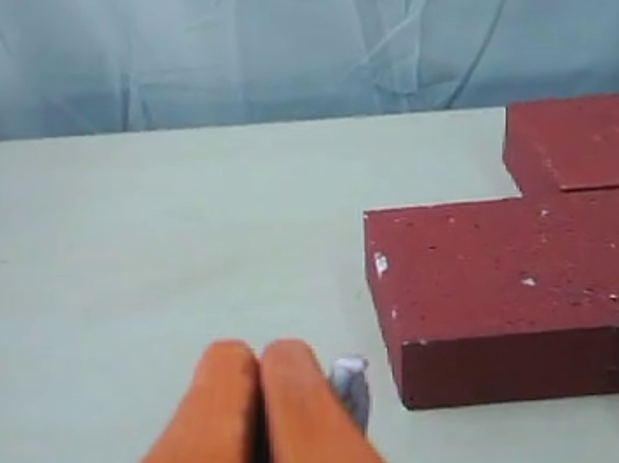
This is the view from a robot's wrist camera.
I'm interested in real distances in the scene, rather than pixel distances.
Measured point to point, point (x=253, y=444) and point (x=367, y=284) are 47 cm apart.
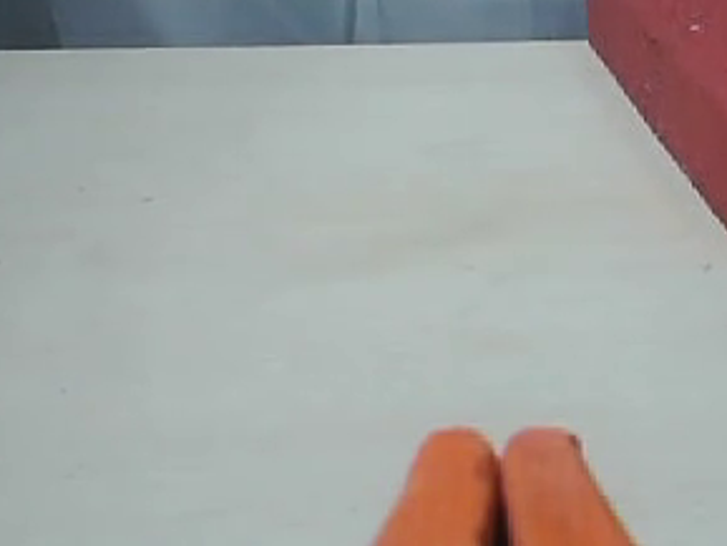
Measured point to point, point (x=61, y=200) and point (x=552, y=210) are 22 cm apart.
